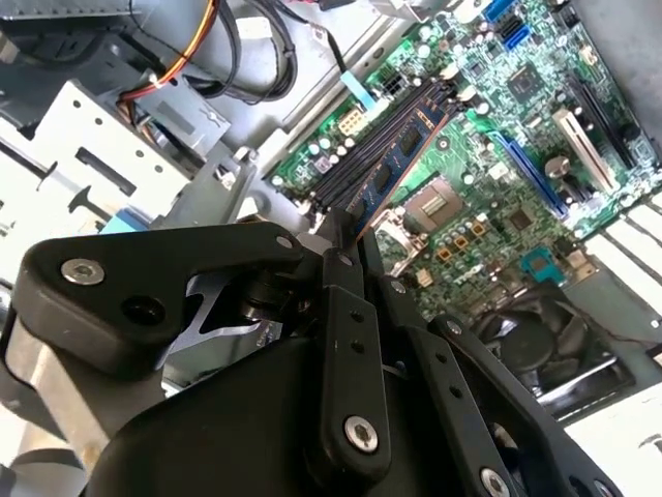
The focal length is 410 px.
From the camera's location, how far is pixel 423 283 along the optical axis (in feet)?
1.293

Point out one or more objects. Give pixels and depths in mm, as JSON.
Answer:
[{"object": "ram", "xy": [402, 157], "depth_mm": 142}]

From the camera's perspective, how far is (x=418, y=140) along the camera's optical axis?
5.40 inches

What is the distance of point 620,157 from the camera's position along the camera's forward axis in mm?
335

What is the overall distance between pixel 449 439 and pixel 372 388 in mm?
15

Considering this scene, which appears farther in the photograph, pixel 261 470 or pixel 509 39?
pixel 509 39

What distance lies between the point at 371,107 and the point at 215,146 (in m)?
0.123

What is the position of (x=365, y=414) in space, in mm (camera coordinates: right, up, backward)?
(6, -27, -66)

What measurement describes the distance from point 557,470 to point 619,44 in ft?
0.985

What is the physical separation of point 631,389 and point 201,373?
282mm

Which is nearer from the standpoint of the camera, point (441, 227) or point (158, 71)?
point (158, 71)

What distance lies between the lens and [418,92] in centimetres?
30.2

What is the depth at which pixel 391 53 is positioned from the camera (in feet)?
0.971

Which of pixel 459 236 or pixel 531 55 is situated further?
pixel 459 236

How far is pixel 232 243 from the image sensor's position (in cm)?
9.9

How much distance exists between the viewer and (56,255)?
7.0 cm

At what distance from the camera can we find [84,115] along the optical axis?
0.570 feet

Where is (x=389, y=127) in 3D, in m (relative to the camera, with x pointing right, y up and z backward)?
(0.046, 0.092, -0.315)
